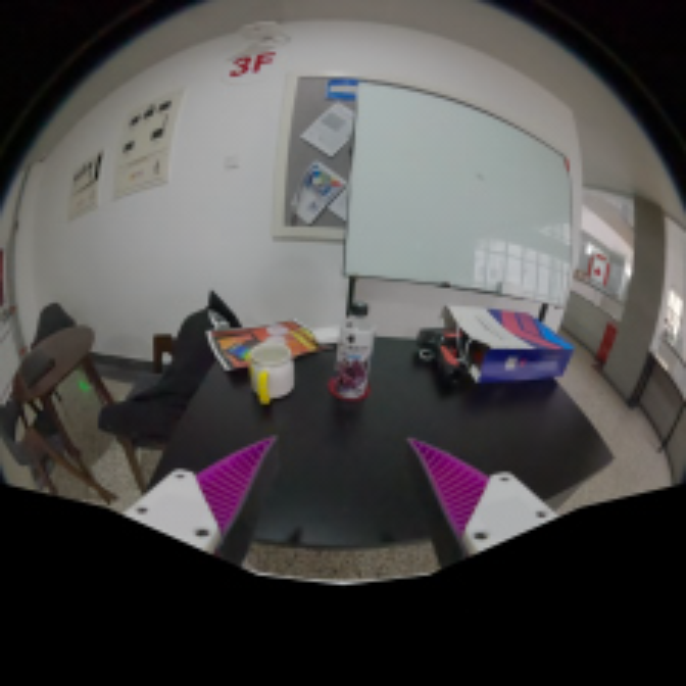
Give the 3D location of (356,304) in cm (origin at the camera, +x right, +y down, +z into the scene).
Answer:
(2.3, -6.6, 47.2)

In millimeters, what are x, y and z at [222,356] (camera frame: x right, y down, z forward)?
(-304, 37, 623)

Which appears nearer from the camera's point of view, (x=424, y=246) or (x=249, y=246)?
(x=424, y=246)

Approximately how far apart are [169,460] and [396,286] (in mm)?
1373

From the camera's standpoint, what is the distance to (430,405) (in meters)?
0.538

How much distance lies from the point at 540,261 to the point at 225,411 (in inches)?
54.55

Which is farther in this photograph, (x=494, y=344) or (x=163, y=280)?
(x=163, y=280)

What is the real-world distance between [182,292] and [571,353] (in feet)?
6.490

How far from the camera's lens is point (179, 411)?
0.650 m

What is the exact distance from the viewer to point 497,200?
890 mm

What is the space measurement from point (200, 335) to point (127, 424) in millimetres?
404

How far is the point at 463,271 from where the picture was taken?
1.004 metres

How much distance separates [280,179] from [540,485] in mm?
1558

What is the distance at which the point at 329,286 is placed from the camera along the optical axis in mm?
1481

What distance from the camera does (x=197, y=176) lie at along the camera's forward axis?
1129 millimetres

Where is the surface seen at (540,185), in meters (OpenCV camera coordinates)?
(0.963, -0.767, 0.844)

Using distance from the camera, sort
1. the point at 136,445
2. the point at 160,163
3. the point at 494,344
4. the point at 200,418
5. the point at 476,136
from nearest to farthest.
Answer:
the point at 200,418 < the point at 494,344 < the point at 136,445 < the point at 476,136 < the point at 160,163

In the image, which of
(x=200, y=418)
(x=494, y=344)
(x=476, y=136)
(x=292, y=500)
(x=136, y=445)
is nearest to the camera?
(x=292, y=500)

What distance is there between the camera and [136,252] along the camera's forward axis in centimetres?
129.2

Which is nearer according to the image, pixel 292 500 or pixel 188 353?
pixel 292 500

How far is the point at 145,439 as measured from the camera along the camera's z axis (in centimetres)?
67.3

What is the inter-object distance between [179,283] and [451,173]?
1608 millimetres

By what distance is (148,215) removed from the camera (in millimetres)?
1194
